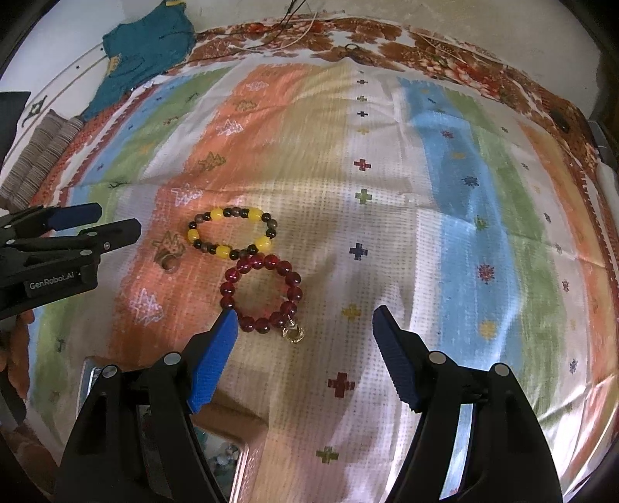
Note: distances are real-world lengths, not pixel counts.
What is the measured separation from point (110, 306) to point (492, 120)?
704mm

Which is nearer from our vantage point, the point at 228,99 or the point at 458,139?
the point at 458,139

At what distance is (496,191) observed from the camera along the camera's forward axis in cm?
24.0

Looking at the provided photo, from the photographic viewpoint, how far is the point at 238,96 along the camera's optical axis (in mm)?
338

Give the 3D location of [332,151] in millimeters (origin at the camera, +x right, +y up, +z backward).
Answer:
(28, 121, -264)

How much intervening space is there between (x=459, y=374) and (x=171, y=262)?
0.800 feet

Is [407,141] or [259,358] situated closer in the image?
[259,358]

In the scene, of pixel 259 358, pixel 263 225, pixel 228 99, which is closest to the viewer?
pixel 259 358

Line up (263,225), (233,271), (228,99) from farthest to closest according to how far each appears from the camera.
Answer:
(228,99), (263,225), (233,271)

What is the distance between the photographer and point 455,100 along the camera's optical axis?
35.0cm

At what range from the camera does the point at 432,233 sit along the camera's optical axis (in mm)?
209

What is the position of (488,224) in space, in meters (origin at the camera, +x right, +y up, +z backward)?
(0.206, 0.033, -0.215)

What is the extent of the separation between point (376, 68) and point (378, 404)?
23.65 inches

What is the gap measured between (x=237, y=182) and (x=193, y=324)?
154 millimetres

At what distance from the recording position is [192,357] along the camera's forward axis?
77 mm

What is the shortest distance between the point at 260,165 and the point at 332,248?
12.9cm

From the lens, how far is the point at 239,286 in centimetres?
20.1

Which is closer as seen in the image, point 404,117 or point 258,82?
point 404,117

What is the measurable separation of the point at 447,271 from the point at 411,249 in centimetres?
4.3

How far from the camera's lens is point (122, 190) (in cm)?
23.6

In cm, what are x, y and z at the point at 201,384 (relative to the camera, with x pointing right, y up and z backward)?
(-3.9, -4.8, -7.1)

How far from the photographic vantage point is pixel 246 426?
12.5 cm

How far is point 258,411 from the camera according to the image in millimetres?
155
